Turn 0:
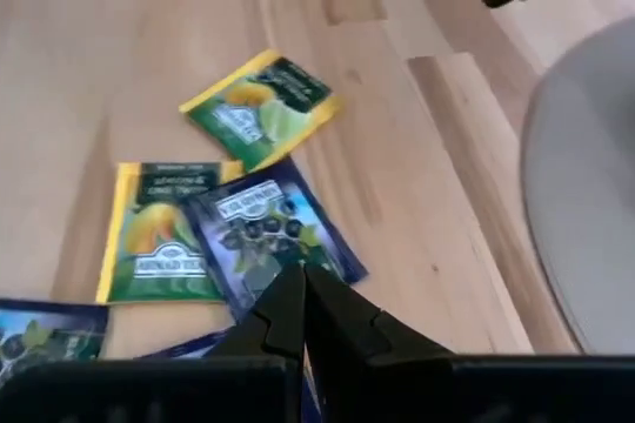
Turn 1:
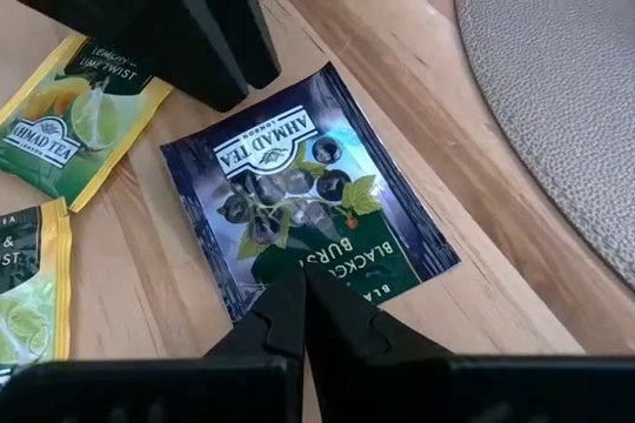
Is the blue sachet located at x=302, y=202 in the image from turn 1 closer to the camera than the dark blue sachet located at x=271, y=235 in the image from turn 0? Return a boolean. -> true
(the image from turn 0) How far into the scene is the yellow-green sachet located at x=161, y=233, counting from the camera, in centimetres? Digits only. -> 18.5
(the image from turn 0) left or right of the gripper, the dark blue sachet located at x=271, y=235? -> left
